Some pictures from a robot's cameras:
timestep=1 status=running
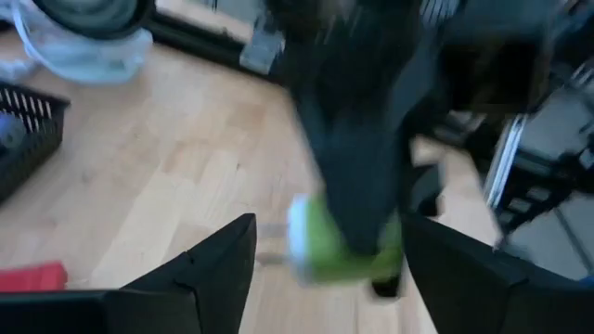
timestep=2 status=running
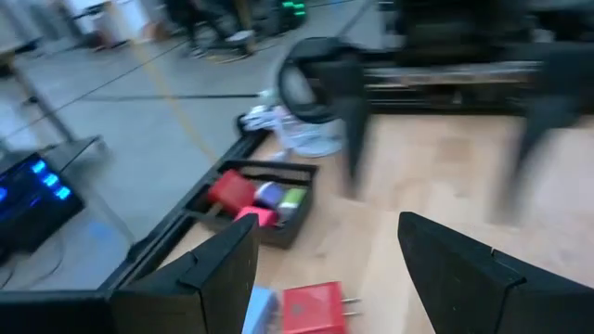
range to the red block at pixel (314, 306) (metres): 0.270
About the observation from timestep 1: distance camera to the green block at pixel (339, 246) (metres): 0.103
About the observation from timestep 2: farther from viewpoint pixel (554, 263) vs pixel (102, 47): pixel (102, 47)
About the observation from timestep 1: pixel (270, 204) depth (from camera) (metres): 0.339
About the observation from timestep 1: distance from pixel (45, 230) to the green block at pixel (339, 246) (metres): 0.272
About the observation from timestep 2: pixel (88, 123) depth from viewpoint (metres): 3.511
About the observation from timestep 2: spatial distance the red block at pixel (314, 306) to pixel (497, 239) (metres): 0.201
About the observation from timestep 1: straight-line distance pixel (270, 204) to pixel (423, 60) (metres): 0.248
